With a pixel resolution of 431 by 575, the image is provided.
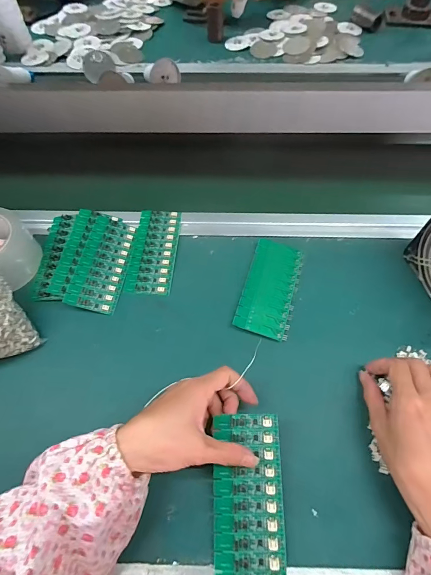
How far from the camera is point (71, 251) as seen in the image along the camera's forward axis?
1.439 ft

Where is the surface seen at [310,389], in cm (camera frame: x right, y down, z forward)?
(11.0, 11.6, 37.5)

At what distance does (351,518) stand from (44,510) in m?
0.27

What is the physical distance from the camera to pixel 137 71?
2.188 feet

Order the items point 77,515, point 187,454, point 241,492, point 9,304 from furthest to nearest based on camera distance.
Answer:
point 9,304 → point 241,492 → point 187,454 → point 77,515

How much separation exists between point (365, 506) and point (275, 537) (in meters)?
0.09

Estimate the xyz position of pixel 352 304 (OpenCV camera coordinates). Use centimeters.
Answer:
(18.1, 2.1, 42.2)

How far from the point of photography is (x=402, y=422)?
11.58 inches

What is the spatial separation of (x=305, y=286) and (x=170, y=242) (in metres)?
0.20

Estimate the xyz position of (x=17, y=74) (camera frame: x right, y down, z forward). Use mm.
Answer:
(-423, -455, 655)

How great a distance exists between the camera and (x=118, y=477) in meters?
0.25

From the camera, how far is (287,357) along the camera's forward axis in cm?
39.2

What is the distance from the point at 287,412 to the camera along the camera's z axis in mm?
368

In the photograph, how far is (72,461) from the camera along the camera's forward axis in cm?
26.4

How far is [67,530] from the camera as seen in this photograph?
25.0 cm

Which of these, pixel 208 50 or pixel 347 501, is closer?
pixel 347 501

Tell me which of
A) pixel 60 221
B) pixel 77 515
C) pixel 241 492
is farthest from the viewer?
pixel 60 221

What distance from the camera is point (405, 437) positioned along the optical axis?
0.29m

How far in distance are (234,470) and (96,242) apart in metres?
0.33

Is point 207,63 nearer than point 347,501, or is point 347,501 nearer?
point 347,501

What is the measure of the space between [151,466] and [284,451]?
0.494 ft

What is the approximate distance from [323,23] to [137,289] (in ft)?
2.82

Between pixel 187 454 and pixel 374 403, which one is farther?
pixel 374 403
